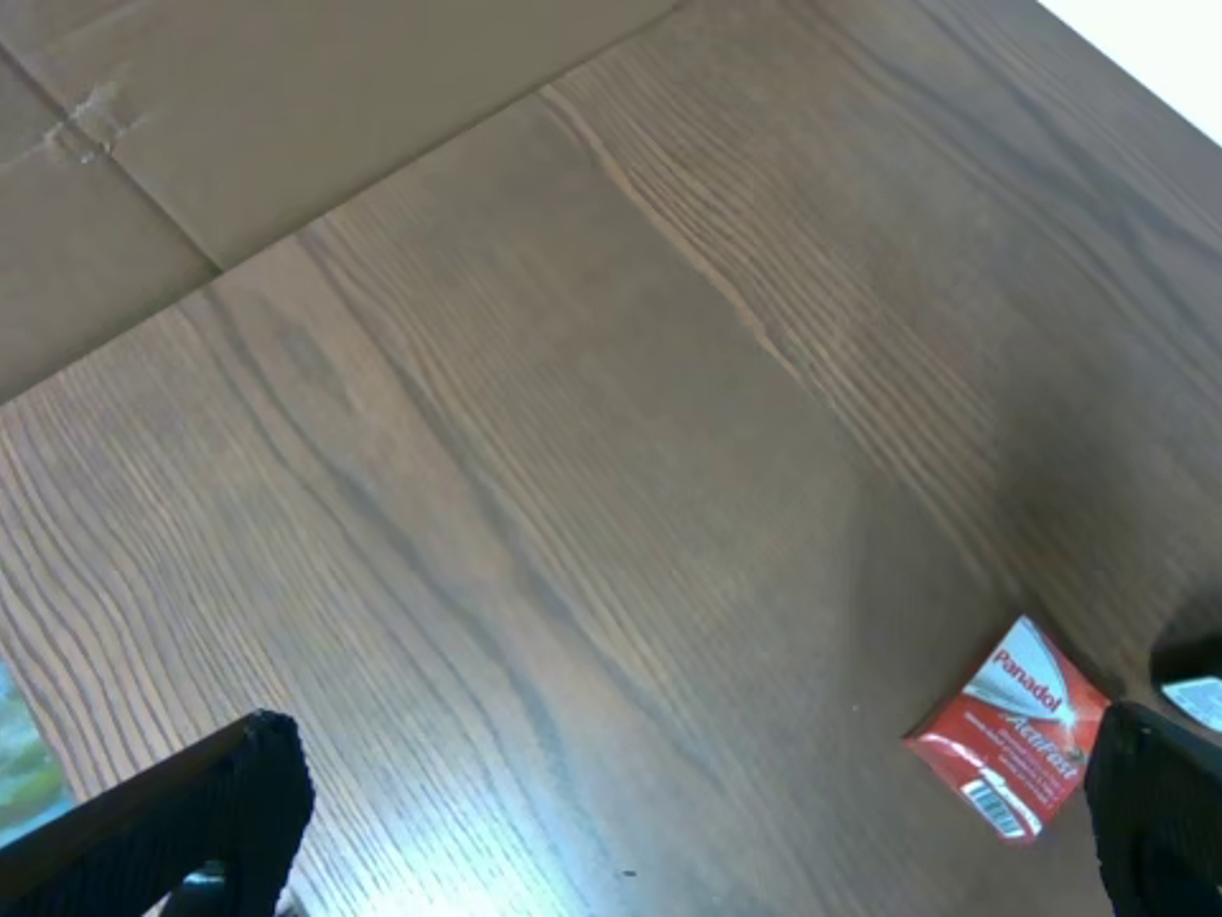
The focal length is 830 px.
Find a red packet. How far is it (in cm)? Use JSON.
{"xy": [1009, 739], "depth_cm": 39.7}
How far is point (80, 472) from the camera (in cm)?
48.5
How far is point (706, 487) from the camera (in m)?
0.481
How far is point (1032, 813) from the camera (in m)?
0.389
